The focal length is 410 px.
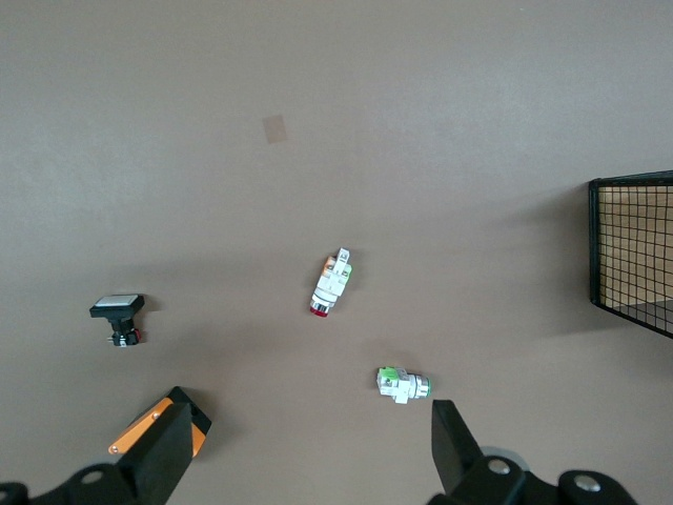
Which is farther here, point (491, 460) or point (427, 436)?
point (427, 436)

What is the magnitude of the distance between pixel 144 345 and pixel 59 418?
15.4cm

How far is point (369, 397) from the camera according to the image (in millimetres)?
528

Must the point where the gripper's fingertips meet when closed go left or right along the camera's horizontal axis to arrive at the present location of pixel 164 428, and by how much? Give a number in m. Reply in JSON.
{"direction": "left", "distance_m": 0.045}

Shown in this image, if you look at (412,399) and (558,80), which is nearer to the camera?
(558,80)

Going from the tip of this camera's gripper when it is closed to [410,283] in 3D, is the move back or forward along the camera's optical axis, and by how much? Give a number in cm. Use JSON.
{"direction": "forward", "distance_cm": 33.8}

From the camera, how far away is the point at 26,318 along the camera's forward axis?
1.636 feet

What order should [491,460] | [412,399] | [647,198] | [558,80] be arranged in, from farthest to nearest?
[412,399], [558,80], [647,198], [491,460]

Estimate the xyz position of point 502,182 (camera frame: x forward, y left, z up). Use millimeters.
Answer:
(484, -193, 89)

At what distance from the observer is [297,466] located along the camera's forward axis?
54.3cm

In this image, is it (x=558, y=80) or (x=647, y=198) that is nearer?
(x=647, y=198)

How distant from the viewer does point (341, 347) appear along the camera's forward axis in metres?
0.52

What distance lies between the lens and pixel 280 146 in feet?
1.54

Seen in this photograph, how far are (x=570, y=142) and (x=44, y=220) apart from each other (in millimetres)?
629

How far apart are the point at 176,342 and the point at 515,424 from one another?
1.498 ft

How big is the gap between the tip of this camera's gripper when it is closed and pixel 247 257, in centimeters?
34.9

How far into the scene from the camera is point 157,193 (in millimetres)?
476

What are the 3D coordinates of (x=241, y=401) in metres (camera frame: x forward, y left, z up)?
(0.525, 0.127, -0.186)

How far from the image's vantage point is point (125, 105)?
45.8cm

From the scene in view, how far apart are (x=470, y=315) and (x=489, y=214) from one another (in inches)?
5.02

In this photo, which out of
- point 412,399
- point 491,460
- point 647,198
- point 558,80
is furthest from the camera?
point 412,399

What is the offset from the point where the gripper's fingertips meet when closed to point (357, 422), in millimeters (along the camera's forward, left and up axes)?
(370, -33, -155)

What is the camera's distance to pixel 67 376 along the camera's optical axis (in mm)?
513

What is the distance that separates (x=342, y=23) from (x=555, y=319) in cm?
43.9

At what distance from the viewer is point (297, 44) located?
0.45m

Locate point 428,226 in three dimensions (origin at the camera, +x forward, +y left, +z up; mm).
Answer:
(491, -107, 37)

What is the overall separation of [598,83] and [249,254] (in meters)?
0.45
